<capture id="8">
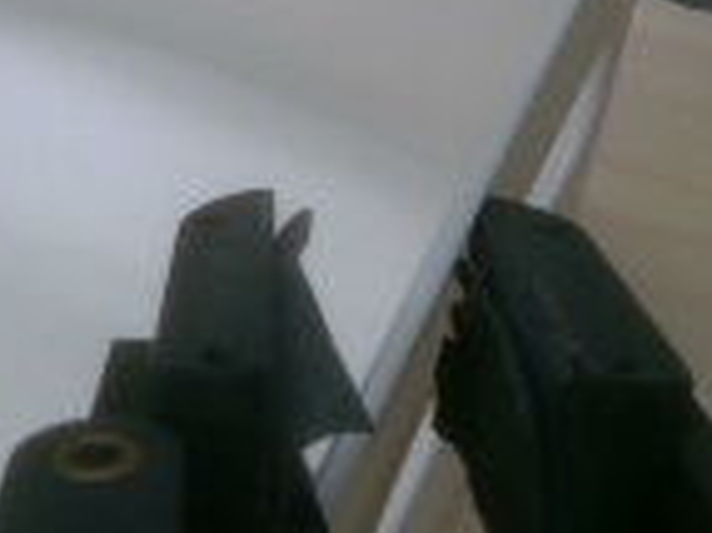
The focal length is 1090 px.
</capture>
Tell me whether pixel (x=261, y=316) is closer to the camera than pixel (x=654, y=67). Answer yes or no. Yes
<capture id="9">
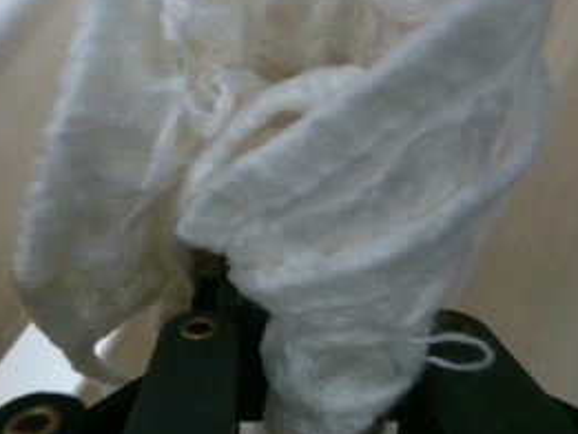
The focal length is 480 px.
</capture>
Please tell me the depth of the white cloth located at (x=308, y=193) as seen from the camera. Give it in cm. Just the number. 6.1
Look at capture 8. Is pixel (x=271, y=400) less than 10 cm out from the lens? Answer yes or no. Yes
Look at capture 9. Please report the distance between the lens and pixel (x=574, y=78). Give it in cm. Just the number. 20.4
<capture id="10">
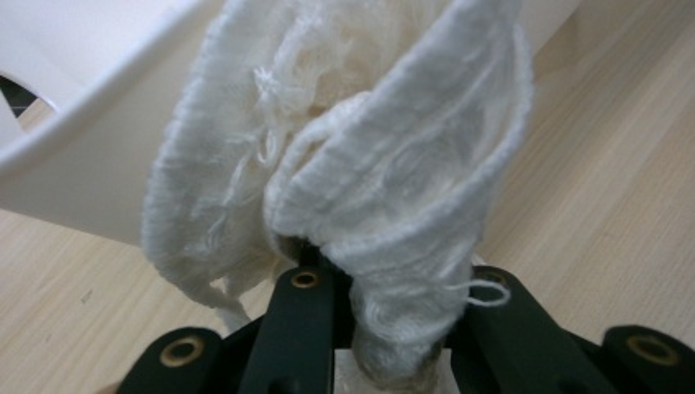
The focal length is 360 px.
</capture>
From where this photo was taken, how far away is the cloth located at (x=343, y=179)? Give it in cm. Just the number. 6.2
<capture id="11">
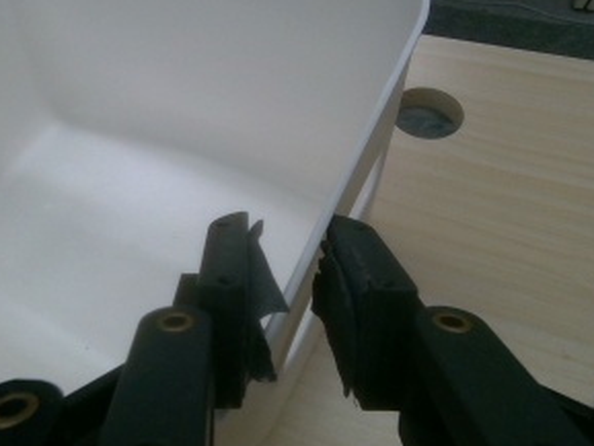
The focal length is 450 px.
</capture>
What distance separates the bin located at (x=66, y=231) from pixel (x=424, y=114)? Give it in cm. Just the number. 26.2
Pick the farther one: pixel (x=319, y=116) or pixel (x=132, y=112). pixel (x=132, y=112)
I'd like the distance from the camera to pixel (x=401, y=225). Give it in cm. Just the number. 27.5
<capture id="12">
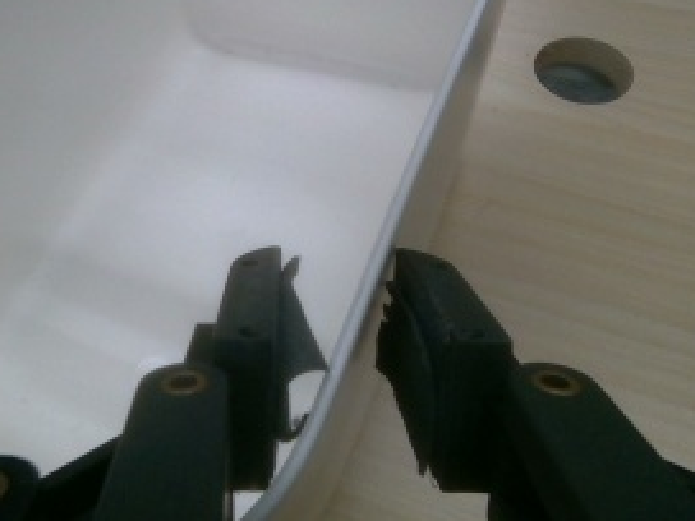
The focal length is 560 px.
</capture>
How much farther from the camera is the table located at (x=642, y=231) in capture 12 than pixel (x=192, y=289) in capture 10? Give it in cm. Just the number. 17.2
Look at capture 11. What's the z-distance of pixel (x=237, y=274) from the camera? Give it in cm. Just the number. 7.7
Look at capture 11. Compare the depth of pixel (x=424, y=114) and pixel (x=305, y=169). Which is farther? pixel (x=424, y=114)
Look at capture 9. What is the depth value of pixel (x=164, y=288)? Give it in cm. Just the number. 8.5
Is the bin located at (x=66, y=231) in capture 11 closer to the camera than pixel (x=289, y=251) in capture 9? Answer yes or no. No
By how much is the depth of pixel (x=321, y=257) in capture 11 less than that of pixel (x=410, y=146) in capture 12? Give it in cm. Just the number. 18.5
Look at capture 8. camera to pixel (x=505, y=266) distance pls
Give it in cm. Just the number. 8.9
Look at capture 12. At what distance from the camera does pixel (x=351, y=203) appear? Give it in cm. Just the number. 26.3
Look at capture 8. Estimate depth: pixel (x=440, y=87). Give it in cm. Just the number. 26.2
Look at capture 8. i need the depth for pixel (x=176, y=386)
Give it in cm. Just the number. 7.4
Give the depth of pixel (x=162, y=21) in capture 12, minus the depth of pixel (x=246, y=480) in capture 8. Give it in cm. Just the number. 22.2
